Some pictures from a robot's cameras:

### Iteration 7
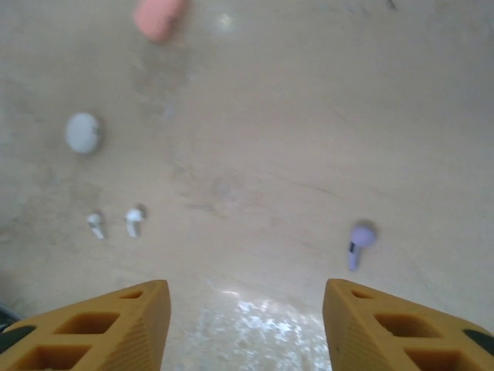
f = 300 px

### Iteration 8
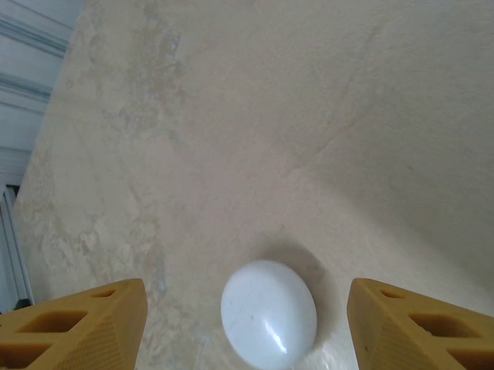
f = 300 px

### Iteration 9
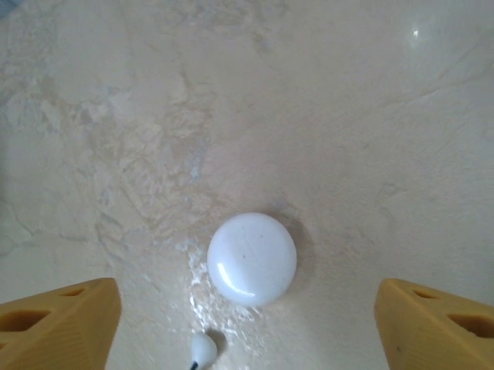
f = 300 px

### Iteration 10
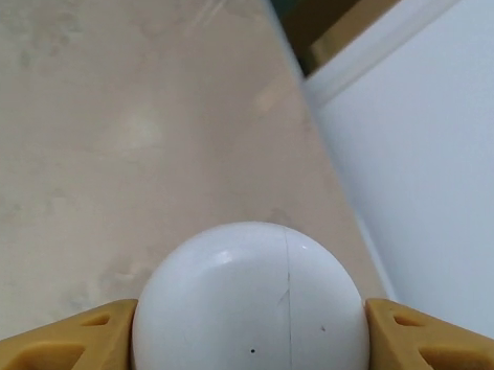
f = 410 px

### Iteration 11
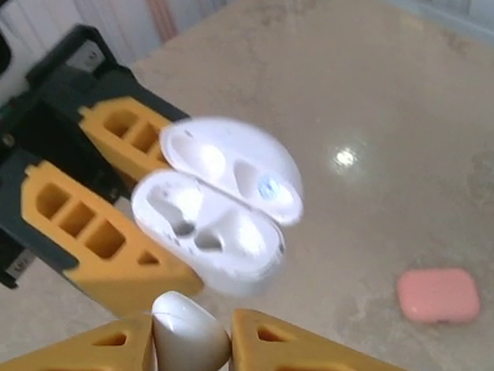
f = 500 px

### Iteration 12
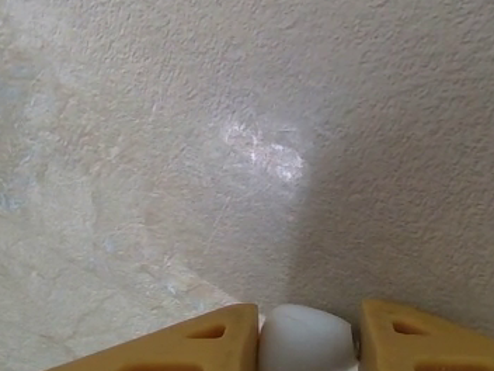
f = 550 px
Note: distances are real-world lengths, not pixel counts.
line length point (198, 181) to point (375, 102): 4 cm
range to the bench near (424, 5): 7 cm
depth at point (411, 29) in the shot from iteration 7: 21 cm
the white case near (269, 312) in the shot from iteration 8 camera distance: 14 cm
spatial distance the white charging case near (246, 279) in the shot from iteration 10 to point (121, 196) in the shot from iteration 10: 33 cm
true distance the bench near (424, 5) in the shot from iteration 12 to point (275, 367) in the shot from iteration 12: 6 cm
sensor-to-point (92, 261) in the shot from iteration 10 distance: 34 cm
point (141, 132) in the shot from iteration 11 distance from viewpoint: 17 cm
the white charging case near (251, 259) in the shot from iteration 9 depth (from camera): 16 cm
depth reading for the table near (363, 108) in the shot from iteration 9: 18 cm
